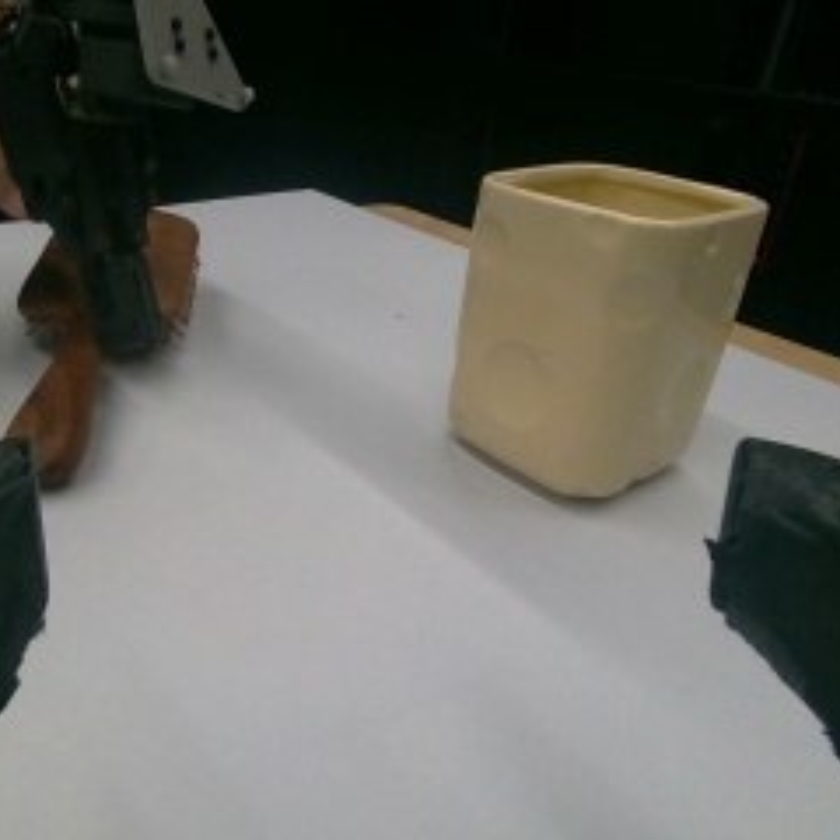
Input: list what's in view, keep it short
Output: Cream cup, brown wooden brush, robot gripper parts, white tabletop
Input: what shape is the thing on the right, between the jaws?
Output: It's a squarish, open-topped shape with rounded corners and shallow round dents in its sides.
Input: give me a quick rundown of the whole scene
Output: A cream cup stands upright on a white surface, with dark gripper jaws showing at the left and right edges. At upper left, another dark robot gripper is at a brown wooden object with bristles. The background is mostly black.
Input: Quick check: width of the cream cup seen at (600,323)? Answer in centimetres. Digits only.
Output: 9.7
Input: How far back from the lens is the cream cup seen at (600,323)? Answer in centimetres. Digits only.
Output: 25.1
